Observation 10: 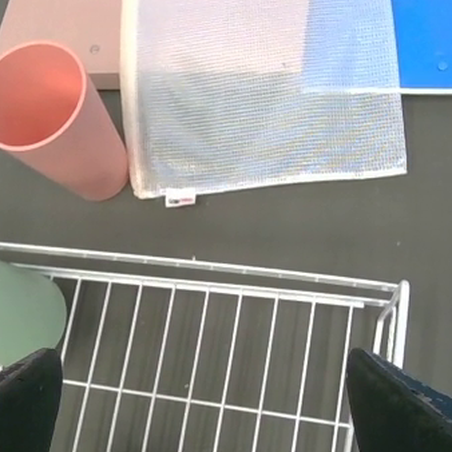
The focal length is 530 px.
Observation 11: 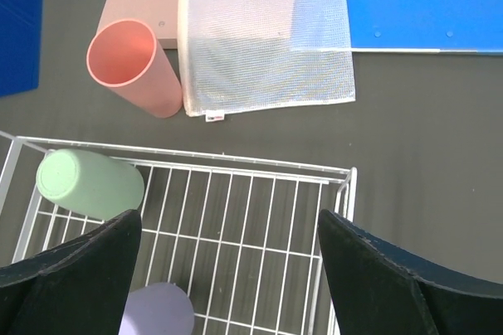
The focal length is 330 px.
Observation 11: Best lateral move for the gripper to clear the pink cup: right.
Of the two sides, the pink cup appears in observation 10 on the left.
